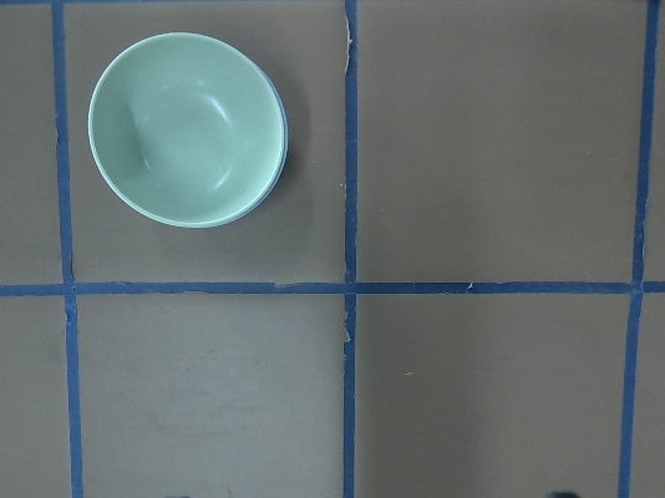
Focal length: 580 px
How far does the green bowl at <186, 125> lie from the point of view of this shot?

About 18.3 inches.

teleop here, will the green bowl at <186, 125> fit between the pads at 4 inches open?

No.

